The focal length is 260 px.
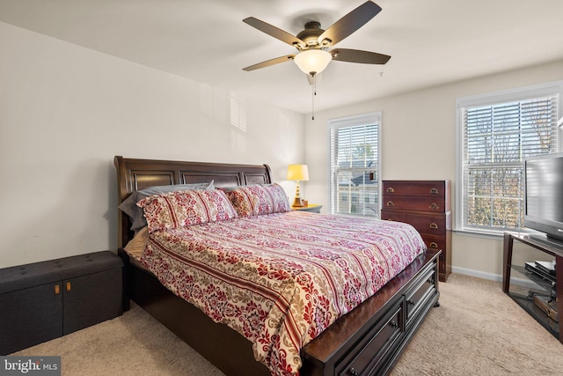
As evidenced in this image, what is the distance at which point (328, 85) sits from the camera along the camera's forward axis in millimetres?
3588

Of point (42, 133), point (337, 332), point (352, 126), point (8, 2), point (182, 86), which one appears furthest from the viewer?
point (352, 126)

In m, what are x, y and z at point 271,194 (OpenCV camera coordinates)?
(-0.13, 0.08, 3.36)

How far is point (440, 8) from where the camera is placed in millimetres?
1965

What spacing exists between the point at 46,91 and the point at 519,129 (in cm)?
493

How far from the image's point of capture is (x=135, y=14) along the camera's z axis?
2053 mm

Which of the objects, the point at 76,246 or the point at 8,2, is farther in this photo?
the point at 76,246

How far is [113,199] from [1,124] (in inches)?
40.3

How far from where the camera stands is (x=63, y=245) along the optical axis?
2469 mm

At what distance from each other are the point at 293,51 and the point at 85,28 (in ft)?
5.98

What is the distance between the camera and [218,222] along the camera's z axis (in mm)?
2613

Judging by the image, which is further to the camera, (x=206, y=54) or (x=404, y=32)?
(x=206, y=54)

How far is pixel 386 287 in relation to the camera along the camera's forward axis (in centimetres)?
176

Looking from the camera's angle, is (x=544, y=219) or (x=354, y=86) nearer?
(x=544, y=219)

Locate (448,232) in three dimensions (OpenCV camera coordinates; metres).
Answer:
(2.06, 0.56, 3.28)

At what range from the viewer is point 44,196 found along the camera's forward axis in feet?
7.75

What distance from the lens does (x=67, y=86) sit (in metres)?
2.48

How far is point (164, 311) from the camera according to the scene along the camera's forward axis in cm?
207

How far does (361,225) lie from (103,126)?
2.74m

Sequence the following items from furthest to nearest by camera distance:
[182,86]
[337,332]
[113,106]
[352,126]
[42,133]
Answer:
[352,126] → [182,86] → [113,106] → [42,133] → [337,332]

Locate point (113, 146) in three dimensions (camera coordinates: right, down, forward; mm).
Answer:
(-1759, -432, 2766)

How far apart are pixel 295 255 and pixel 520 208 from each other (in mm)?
3157

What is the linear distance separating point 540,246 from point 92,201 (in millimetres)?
4159
